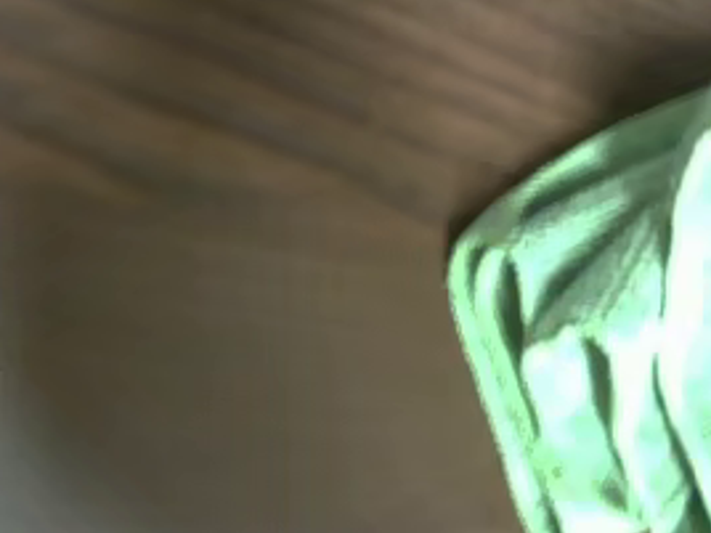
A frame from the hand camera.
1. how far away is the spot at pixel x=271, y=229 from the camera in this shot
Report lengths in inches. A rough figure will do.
~9 in
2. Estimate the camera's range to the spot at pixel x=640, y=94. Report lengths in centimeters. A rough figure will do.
~27 cm
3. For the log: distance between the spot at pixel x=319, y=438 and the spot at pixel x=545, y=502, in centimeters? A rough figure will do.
~7 cm
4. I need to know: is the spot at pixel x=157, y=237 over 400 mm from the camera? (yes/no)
no
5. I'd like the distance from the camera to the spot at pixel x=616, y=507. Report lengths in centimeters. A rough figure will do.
~22 cm
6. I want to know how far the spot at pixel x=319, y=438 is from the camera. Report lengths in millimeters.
~218 mm
